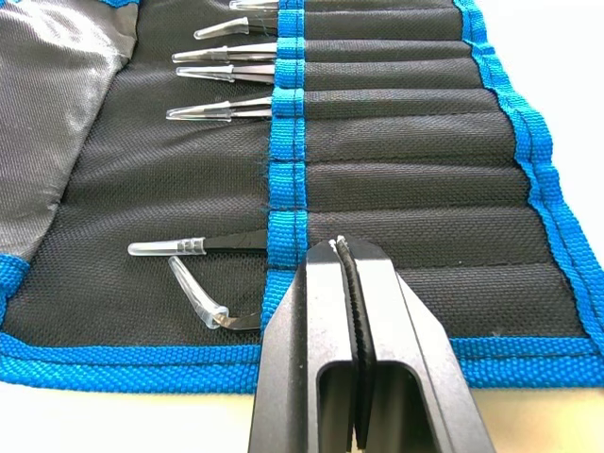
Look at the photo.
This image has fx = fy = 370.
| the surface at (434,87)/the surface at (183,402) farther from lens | The surface at (434,87). |
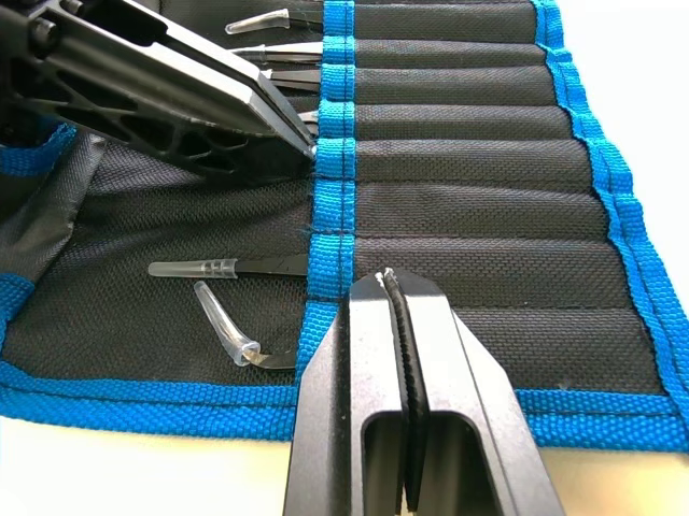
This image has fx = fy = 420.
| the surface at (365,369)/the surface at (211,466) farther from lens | The surface at (211,466). |
